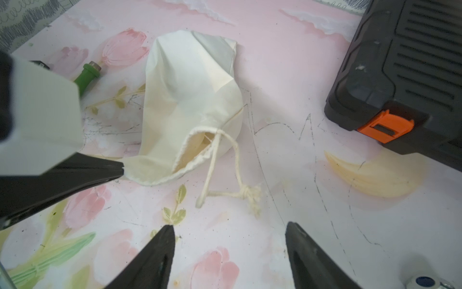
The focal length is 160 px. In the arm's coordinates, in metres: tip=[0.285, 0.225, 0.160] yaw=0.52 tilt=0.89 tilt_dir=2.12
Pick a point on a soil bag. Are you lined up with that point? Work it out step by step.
Soil bag: pixel (190, 82)
Where the gripper would land, going straight down: (234, 225)
Gap right in the image ≈ -0.065 m
Gap up in the image ≈ 0.185 m
Image right, in the arm's axes = (cos(yaw), sin(yaw)) = (cos(0.52), sin(0.52)) = (0.868, 0.497)
Image up, in the arm's axes = (-sin(yaw), cos(yaw)) = (-0.497, 0.868)
Move = gap right * image right + gap up * image up = -0.065 * (0.868, 0.497) + 0.185 * (-0.497, 0.868) = (-0.148, 0.128) m
New position = tip + move = (0.285, 0.225) + (-0.148, 0.128) = (0.137, 0.353) m
Distance to move = sqrt((-0.148)^2 + 0.128^2) = 0.196 m
Lined up (within 0.02 m)? 0.196 >= 0.02, so no
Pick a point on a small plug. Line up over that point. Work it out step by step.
Small plug: pixel (87, 75)
Where the gripper would land, going straight down: (234, 225)
Gap right in the image ≈ -0.292 m
Gap up in the image ≈ 0.250 m
Image right, in the arm's axes = (cos(yaw), sin(yaw)) = (cos(0.52), sin(0.52)) = (0.868, 0.497)
Image up, in the arm's axes = (-sin(yaw), cos(yaw)) = (-0.497, 0.868)
Move = gap right * image right + gap up * image up = -0.292 * (0.868, 0.497) + 0.250 * (-0.497, 0.868) = (-0.378, 0.072) m
New position = tip + move = (0.285, 0.225) + (-0.378, 0.072) = (-0.093, 0.297) m
Distance to move = sqrt((-0.378)^2 + 0.072^2) = 0.385 m
Lined up already (within 0.02 m)? 0.385 >= 0.02, so no
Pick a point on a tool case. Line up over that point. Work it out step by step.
Tool case: pixel (412, 62)
Where the gripper would land, going straight down: (234, 225)
Gap right in the image ≈ 0.231 m
Gap up in the image ≈ 0.179 m
Image right, in the arm's axes = (cos(yaw), sin(yaw)) = (cos(0.52), sin(0.52)) = (0.868, 0.497)
Image up, in the arm's axes = (-sin(yaw), cos(yaw)) = (-0.497, 0.868)
Move = gap right * image right + gap up * image up = 0.231 * (0.868, 0.497) + 0.179 * (-0.497, 0.868) = (0.112, 0.270) m
New position = tip + move = (0.285, 0.225) + (0.112, 0.270) = (0.397, 0.495) m
Distance to move = sqrt(0.112^2 + 0.270^2) = 0.292 m
Lined up already (within 0.02 m)? 0.292 >= 0.02, so no
